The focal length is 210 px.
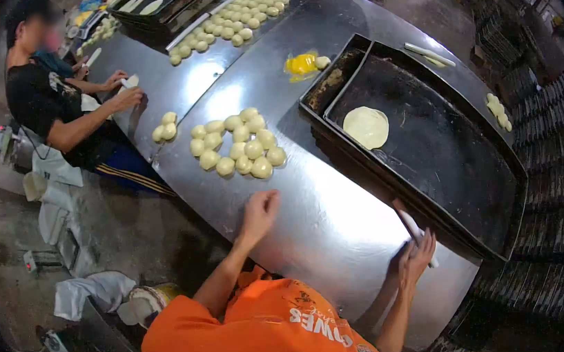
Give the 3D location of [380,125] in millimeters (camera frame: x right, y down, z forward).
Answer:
(265, -135, 518)

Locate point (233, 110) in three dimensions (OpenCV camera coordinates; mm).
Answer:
(-157, -211, 650)

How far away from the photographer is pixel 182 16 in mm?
647

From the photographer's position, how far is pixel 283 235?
564 millimetres

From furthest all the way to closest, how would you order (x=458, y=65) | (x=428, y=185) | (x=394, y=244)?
(x=458, y=65) > (x=394, y=244) > (x=428, y=185)

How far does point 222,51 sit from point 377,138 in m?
0.654

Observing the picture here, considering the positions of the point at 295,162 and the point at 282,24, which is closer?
the point at 295,162

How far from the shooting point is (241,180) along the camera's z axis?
0.598 metres

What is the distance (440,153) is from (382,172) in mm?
217

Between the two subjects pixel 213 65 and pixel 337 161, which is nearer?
pixel 337 161

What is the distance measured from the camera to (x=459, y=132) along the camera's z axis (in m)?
0.483

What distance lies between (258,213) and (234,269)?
0.140 metres

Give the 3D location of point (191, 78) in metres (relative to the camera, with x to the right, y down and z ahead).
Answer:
(-0.358, -0.382, 0.715)

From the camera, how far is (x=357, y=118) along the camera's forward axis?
530 millimetres

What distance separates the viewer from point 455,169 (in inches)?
18.40

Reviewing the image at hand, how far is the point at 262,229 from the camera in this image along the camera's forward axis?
18.49 inches

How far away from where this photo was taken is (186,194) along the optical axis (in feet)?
1.992

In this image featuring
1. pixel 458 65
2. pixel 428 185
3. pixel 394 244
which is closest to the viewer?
pixel 428 185

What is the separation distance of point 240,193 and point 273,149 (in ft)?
0.510

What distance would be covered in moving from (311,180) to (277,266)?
25.7 cm

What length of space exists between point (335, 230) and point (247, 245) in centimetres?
24.7

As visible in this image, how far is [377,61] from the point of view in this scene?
0.553 meters

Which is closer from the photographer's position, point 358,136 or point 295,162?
point 358,136
